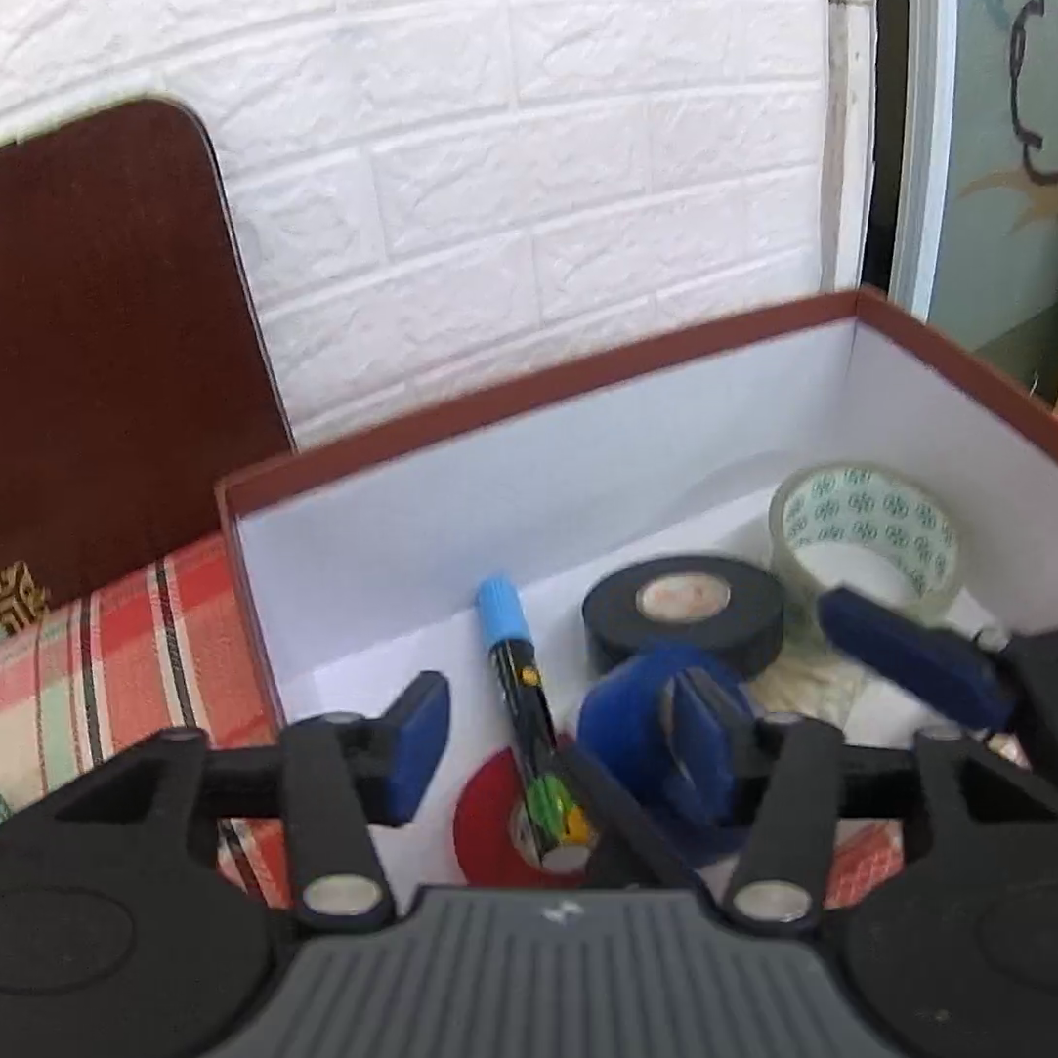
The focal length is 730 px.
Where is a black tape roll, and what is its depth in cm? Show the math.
Location: (684, 612)
Edges: (582, 611), (782, 619)
Apparent size = √((782 − 582)² + (619 − 611)²) = 200 px
Physical size ≈ 7.6 cm
Depth = focal length × physical size ÷ apparent size = 730 × 7.6 ÷ 200 = 27.7 cm
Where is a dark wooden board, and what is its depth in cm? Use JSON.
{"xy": [40, 352], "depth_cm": 28.2}
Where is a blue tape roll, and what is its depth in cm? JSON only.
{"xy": [624, 713], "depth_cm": 15.6}
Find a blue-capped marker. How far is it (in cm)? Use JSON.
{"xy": [523, 684], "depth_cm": 26.2}
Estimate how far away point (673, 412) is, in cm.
29.7
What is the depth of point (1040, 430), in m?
0.239
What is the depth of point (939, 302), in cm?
72.4
